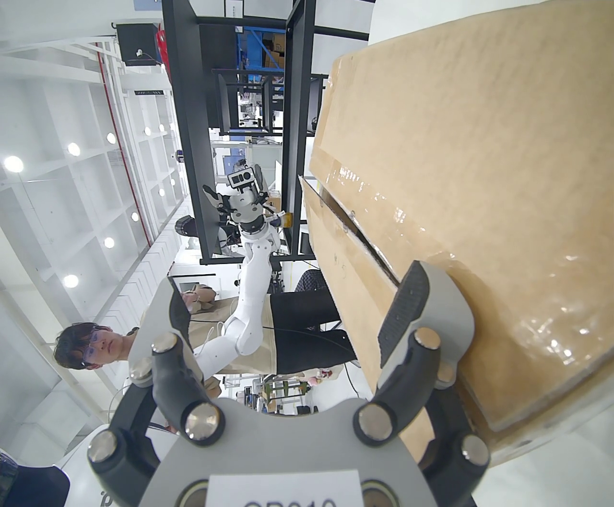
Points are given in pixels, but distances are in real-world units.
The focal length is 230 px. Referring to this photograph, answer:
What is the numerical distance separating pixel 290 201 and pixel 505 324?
90.3cm

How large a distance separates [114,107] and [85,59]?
0.844 m

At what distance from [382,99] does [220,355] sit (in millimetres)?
671

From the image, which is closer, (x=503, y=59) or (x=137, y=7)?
(x=503, y=59)

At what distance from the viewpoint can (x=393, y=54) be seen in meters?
0.138

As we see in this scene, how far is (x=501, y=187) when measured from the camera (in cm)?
7.6

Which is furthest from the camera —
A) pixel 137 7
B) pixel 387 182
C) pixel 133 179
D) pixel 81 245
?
pixel 133 179

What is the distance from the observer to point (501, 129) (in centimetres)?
7.6

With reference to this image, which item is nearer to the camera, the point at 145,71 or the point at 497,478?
the point at 497,478

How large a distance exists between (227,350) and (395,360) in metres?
0.656

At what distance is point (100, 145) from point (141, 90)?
1290 mm

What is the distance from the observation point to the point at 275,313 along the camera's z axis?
87.1cm

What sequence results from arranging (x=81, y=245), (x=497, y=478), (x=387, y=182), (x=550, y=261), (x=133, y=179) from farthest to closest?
1. (x=133, y=179)
2. (x=81, y=245)
3. (x=497, y=478)
4. (x=387, y=182)
5. (x=550, y=261)

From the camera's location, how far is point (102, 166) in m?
4.107

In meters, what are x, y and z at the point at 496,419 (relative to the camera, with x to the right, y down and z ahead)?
(0.066, 0.056, 0.073)

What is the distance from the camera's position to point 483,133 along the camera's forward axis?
0.272 feet

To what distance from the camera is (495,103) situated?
77 mm

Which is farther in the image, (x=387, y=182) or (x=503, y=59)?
(x=387, y=182)

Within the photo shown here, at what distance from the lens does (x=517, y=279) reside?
2.79 inches

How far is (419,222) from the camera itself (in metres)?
0.115

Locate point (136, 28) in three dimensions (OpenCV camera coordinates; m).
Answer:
(-2.291, -3.110, 2.965)

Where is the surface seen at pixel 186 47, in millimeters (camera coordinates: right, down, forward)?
(-318, -569, 618)

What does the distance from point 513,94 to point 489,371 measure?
0.094 metres
